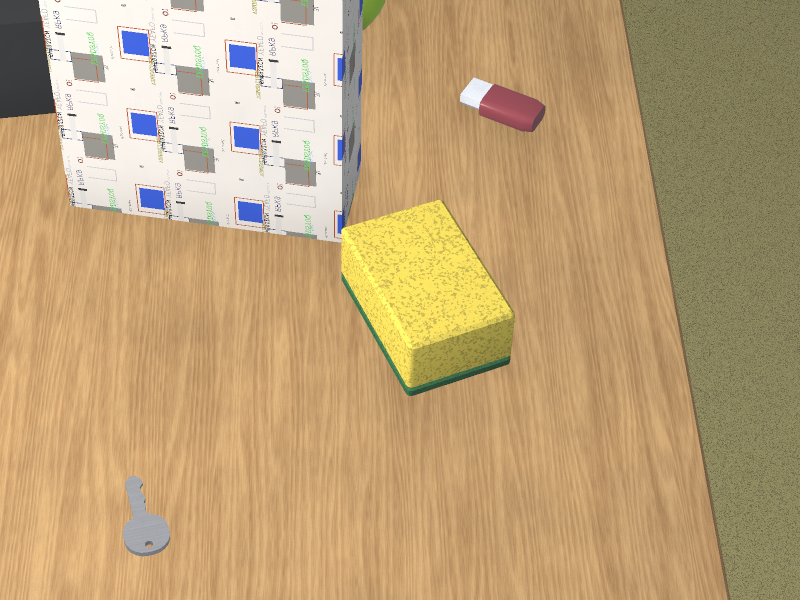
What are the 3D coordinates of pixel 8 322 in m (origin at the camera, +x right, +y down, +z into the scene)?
(-0.211, 0.012, 0.992)

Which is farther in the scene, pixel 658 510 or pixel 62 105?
pixel 62 105

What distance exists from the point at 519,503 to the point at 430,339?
95 millimetres

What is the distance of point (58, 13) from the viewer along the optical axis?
37.21 inches

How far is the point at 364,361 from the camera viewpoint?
3.214 feet

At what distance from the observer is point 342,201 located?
39.95 inches

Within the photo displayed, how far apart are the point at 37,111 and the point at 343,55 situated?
24.9 centimetres

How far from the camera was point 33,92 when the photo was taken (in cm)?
109.0

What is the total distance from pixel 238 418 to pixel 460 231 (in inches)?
6.17

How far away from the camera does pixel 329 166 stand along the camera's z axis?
0.99 meters

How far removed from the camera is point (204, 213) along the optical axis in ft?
3.40

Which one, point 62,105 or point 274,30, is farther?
point 62,105

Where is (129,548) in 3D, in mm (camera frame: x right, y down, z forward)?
(-131, 121, 892)

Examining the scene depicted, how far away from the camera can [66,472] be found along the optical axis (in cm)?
92.6

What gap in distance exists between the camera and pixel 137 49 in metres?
0.95

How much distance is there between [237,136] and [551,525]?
0.27 m

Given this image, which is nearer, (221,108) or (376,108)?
(221,108)

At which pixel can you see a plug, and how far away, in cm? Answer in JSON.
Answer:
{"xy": [503, 105], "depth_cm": 110.0}
